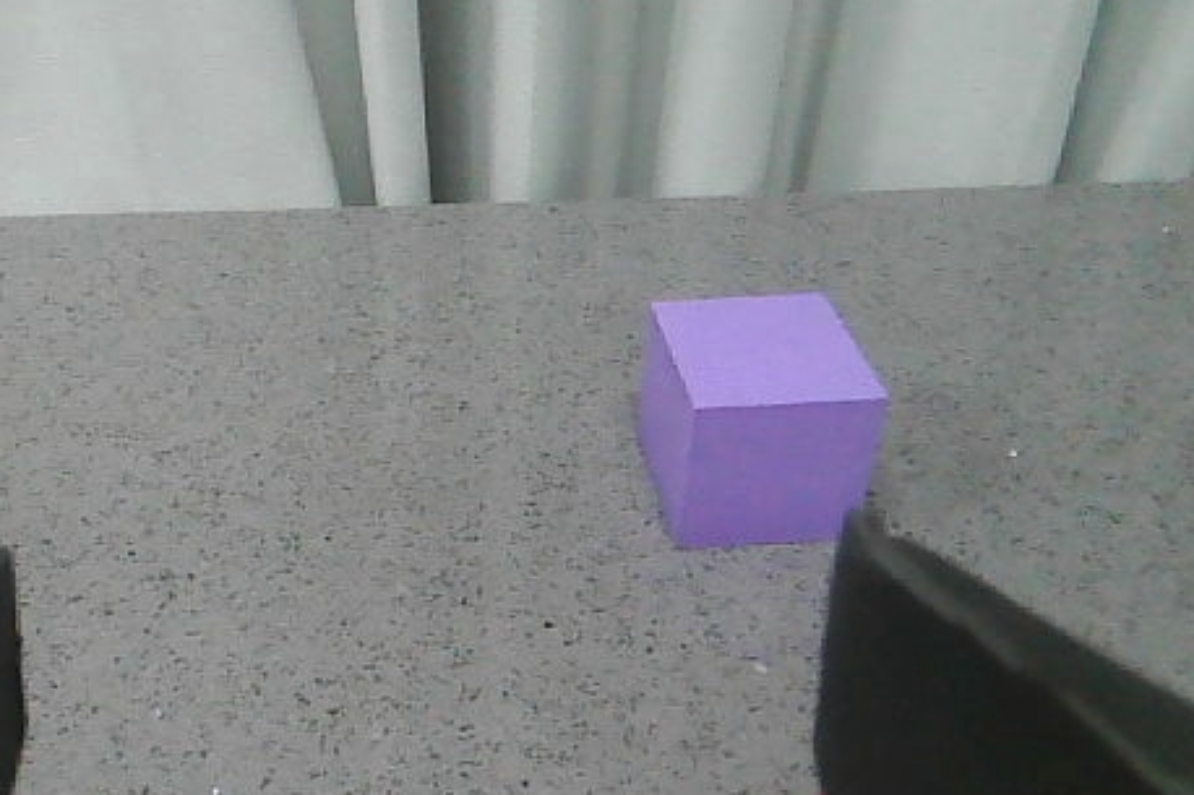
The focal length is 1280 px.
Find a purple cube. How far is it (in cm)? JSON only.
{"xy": [767, 418], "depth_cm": 39.3}
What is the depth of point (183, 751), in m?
0.364
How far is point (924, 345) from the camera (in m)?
0.518
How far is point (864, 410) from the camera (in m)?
0.394
